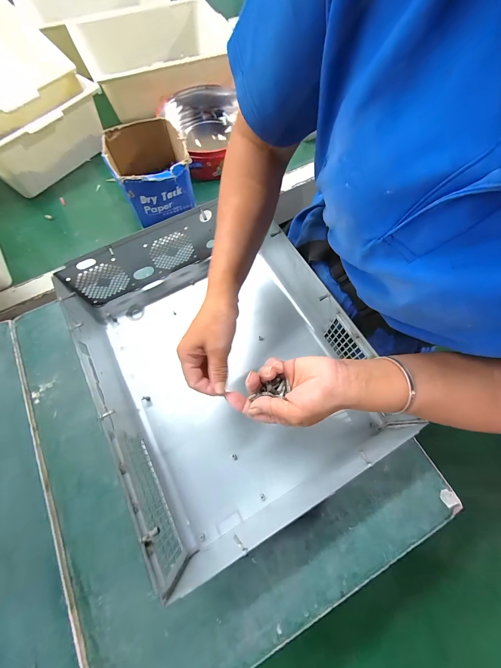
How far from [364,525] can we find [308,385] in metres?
0.243

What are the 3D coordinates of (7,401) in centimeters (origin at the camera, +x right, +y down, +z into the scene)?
(-39.2, 10.9, 41.0)

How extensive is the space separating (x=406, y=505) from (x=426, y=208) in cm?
38.2

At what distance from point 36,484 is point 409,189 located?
55.3 centimetres

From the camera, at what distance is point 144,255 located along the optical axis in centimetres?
42.5

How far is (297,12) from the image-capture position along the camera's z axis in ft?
0.580

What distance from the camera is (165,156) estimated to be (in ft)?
1.813

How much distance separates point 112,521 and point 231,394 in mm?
253

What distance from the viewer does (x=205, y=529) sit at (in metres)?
0.340

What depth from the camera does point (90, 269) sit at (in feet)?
1.283

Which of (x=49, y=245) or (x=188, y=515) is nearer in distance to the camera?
(x=188, y=515)

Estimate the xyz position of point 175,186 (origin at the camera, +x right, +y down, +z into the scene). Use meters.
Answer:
(-0.141, -0.275, 0.475)

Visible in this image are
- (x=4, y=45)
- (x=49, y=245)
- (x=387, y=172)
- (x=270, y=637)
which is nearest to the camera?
(x=387, y=172)

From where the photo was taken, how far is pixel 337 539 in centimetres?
33.8

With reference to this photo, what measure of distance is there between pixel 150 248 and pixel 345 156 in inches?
12.96

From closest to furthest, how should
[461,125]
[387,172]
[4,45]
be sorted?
[461,125] < [387,172] < [4,45]

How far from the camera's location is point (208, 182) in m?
0.593

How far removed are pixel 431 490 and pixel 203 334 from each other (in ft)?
1.258

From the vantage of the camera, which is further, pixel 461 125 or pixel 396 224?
pixel 396 224

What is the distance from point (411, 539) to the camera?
337 mm

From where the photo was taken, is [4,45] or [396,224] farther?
[4,45]

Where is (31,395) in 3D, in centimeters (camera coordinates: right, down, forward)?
(-35.5, 10.0, 41.2)

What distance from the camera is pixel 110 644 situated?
30.3 centimetres
